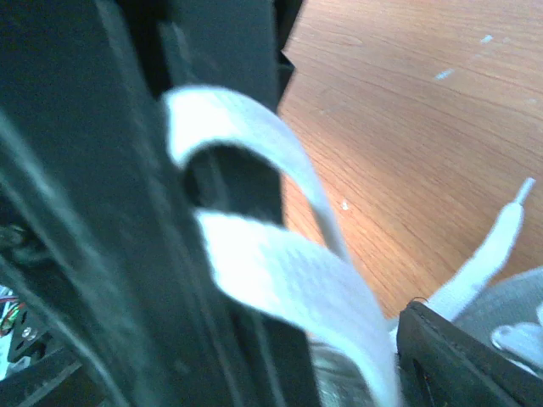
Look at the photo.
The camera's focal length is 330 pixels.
Estimate the camera's range to pixel [402, 15]. In cm, please. Number only.
Answer:
30
Less than 40cm from the camera: is that where pixel [340, 99] is? Answer yes or no.
Answer:
Yes
farther from camera: pixel [316, 44] than pixel [427, 131]? Answer yes or no.
Answer:
Yes
How far from the camera would you say pixel [411, 47] is (cm)? Number only.
Answer:
27
Say the depth of pixel [467, 74]. In cm, please. Number only.
Answer:
23
At what distance from the camera does pixel [462, 207] appear (cm)? Number only.
Answer:
18
What is the distance between pixel [402, 15] and pixel [340, 99], measured point to point (cm)? Number only.
Answer:
11
